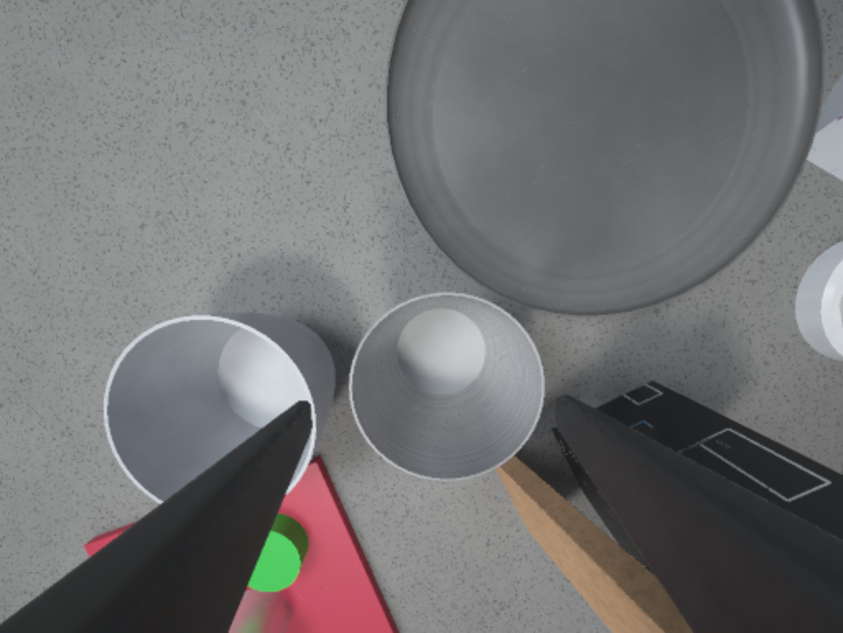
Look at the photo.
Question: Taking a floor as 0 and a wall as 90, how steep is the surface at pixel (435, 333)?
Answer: 0 deg

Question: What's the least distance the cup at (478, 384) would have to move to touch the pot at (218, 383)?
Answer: 0.021 metres

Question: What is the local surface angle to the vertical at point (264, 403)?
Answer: 90 deg

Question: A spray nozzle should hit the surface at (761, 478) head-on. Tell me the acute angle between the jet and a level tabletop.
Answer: 0 deg

